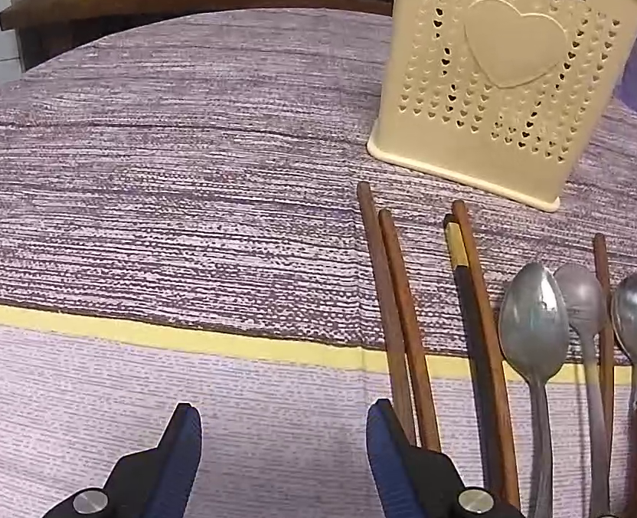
the spot at pixel 566,70 depth (from camera) (cm) ... 21.9
depth at the spot at pixel 60,231 (cm) ... 21.3
estimated depth of the spot at pixel 588,352 (cm) ... 19.6
the spot at pixel 523,125 or the spot at pixel 99,334 in front ... spot at pixel 99,334
the spot at pixel 386,261 camera range (cm) ... 21.9
depth reading for the spot at pixel 256,262 (cm) ... 21.5
Euclidean distance the spot at pixel 60,231 to the spot at pixel 99,334 (cm) ... 7.3
